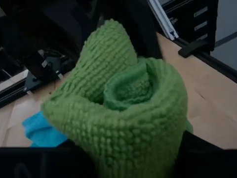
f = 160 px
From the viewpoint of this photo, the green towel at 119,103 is 2.7 inches away.
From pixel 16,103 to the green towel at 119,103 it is 19.1 inches.
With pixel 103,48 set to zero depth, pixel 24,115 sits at 12.7 inches.
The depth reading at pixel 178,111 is 2.5 inches.
